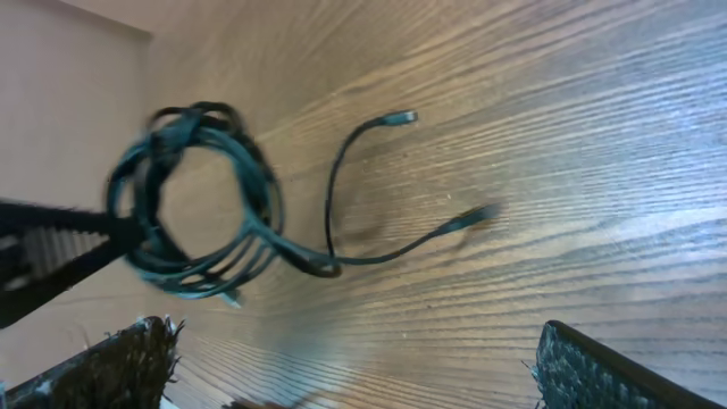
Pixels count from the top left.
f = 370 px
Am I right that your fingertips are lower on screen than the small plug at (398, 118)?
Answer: yes
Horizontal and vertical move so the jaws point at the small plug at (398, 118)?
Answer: right by 3.2 centimeters, up by 0.2 centimeters
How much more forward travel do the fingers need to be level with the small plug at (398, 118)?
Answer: about 26.1 centimeters
